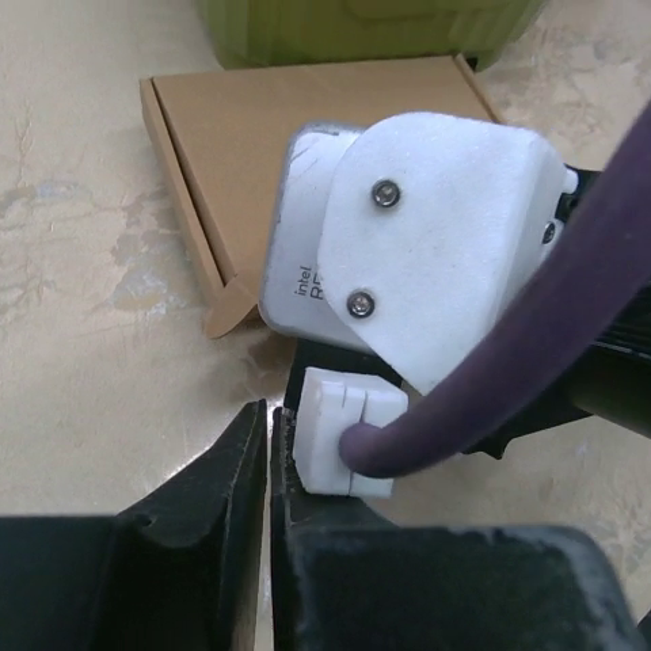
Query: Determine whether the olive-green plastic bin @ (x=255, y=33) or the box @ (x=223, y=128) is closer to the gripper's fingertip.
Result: the box
